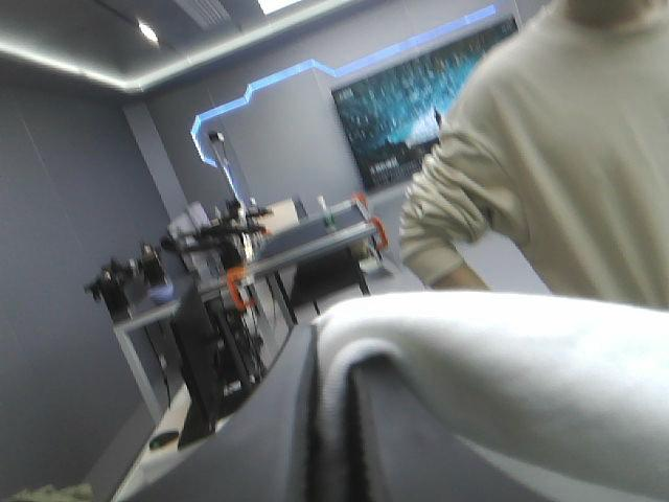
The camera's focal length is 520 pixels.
closer: the spot at pixel [430, 430] or the spot at pixel [373, 253] = The spot at pixel [430, 430]
closer: the spot at pixel [49, 284] or the spot at pixel [284, 248] = The spot at pixel [284, 248]
closer: the spot at pixel [371, 47] or the spot at pixel [98, 456] = The spot at pixel [98, 456]
the spot at pixel [232, 447] depth value = 0.07 m
direct distance the spot at pixel [371, 47]–the spot at pixel [373, 253] = 2.71 m
straight-line distance the spot at pixel [98, 456] to the spot at pixel [232, 447] = 3.42 m
